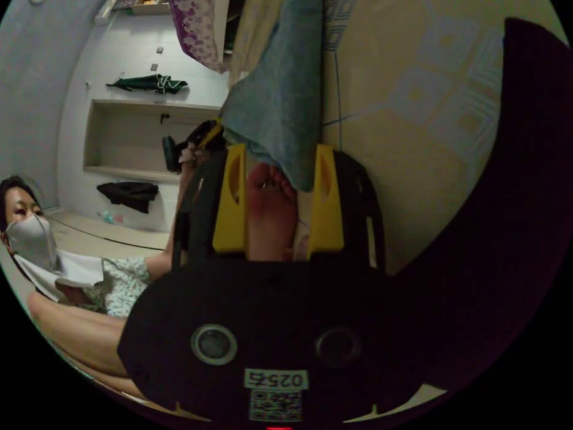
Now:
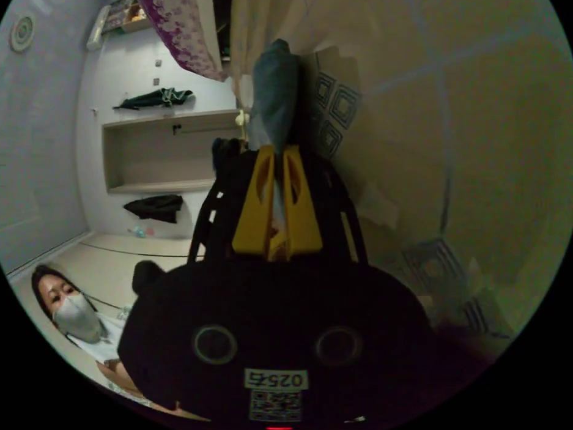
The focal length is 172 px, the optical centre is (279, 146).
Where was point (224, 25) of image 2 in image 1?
[235, 17]
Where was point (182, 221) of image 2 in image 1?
[154, 212]
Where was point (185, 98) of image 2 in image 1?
[179, 88]
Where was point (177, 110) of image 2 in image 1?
[169, 98]
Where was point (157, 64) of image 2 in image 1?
[158, 51]
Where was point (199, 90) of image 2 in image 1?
[194, 82]
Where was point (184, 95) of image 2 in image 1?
[178, 85]
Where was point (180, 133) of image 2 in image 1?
[167, 123]
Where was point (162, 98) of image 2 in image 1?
[157, 84]
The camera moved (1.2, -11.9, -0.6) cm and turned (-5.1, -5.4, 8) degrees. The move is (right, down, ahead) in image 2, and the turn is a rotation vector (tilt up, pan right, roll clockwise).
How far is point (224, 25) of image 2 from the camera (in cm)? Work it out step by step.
Same point in image 1: (235, 17)
Lens distortion: too large to triangulate
Depth by eye ≈ 75.5 cm
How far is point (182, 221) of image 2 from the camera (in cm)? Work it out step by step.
Same point in image 1: (154, 212)
Lens distortion: too large to triangulate
Depth by eye ≈ 179.9 cm
